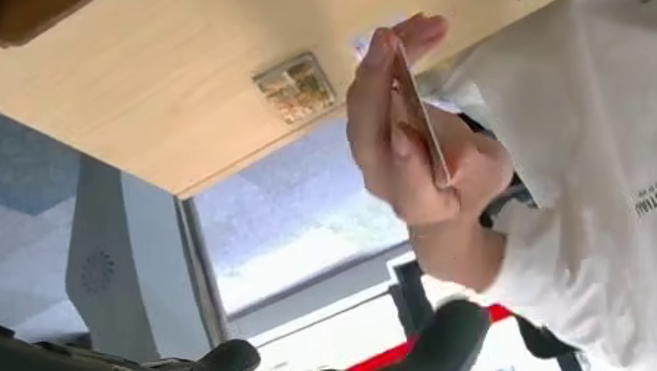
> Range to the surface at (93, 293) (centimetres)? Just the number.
129.4
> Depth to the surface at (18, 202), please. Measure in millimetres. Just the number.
1841
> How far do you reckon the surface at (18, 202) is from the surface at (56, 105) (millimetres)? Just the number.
1508
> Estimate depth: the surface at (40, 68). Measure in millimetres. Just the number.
466
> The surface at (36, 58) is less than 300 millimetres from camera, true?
no
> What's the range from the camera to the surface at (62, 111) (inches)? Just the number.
20.2
